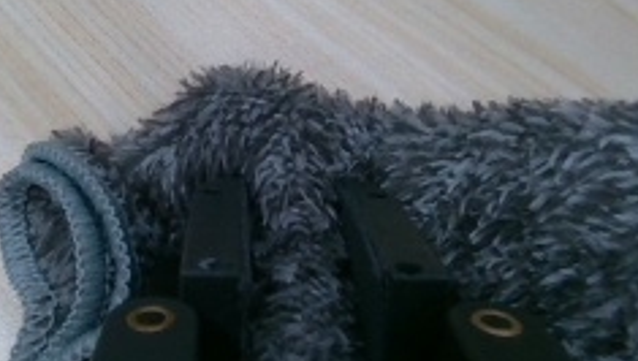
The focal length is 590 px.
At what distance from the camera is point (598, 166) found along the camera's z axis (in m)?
0.09

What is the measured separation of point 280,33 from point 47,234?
7.6 centimetres

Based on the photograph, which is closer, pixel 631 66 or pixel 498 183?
pixel 498 183

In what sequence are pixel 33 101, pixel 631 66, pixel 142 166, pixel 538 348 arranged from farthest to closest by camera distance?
1. pixel 631 66
2. pixel 33 101
3. pixel 142 166
4. pixel 538 348

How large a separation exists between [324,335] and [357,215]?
0.02 m

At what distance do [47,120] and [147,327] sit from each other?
0.07m

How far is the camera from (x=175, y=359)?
0.06 meters

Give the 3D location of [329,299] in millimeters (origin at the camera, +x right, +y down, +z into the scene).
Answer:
(1, 16, 81)

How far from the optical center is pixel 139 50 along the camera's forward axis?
0.13m

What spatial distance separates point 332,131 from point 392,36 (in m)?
0.06

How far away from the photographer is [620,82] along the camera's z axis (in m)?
0.14

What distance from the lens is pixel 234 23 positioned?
13.7cm

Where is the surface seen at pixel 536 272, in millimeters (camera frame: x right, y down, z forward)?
(31, 13, 90)

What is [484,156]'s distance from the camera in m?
0.09

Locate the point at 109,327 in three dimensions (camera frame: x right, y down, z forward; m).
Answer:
(-0.023, 0.016, 0.061)

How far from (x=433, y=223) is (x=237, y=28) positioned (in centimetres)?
7.1

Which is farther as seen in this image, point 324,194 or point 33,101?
point 33,101

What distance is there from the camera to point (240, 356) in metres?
0.07

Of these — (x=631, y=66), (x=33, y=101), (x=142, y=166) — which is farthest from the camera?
(x=631, y=66)

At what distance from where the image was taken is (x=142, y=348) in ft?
0.19

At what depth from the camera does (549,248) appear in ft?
0.29
